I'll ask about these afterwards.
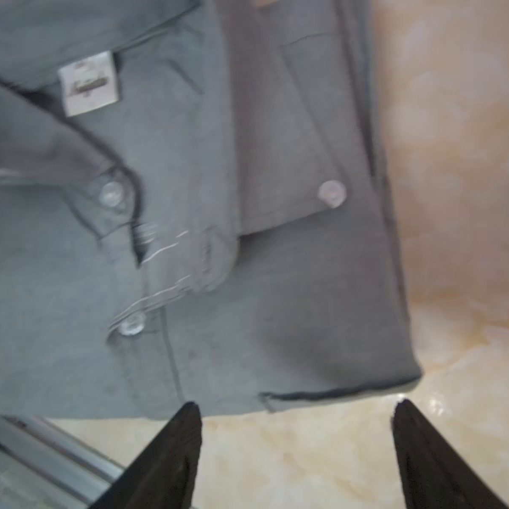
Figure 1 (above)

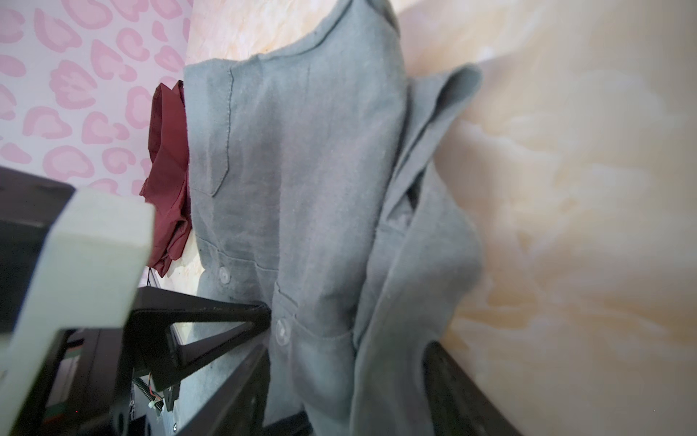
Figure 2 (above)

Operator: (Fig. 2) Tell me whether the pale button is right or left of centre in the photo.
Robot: left
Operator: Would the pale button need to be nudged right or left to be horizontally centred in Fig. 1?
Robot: left
